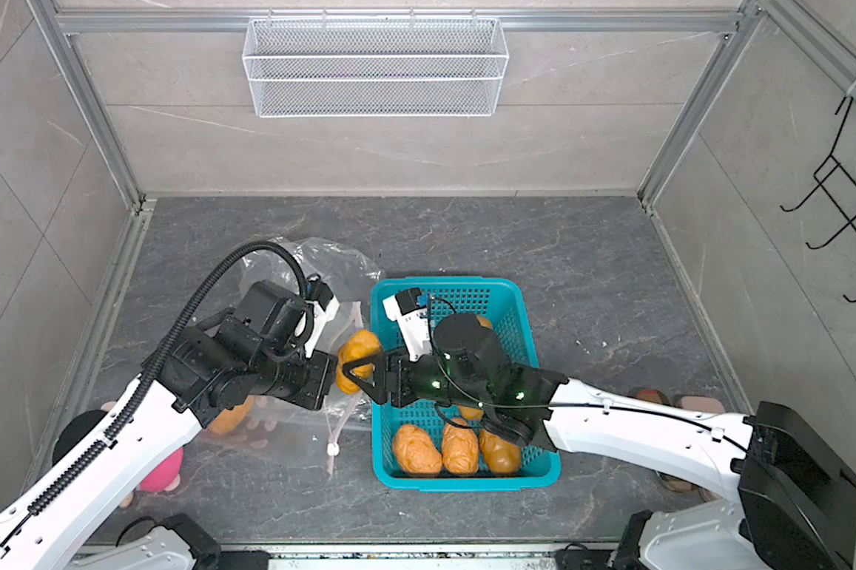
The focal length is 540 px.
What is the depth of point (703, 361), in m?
0.980
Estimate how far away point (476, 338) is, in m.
0.600
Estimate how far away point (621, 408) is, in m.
0.532
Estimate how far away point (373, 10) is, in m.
0.928
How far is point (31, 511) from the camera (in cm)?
40.0
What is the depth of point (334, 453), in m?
0.720
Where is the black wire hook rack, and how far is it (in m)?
(840, 185), 0.788 m
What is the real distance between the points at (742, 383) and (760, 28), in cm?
63.4
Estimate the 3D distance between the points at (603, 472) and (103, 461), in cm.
74.4
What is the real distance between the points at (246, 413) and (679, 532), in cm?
60.9
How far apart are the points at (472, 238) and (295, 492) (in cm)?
61.5
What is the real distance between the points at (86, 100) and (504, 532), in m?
1.050
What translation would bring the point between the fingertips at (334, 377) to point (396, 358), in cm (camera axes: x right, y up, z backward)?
8.0, 3.7, 5.6
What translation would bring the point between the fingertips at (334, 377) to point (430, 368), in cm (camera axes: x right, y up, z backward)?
12.4, 2.5, 5.3
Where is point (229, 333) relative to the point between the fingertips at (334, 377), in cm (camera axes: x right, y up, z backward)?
-9.6, 9.1, 18.4
